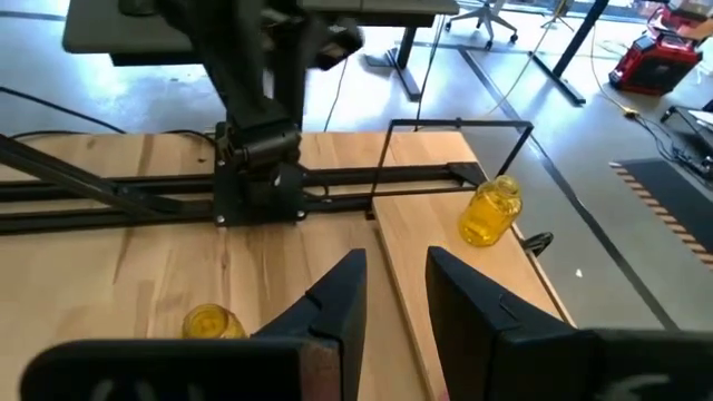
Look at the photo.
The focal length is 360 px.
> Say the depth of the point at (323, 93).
219 cm.
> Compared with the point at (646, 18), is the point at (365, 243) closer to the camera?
Yes.
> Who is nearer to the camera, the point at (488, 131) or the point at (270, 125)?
The point at (270, 125).
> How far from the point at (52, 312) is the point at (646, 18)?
496 cm.
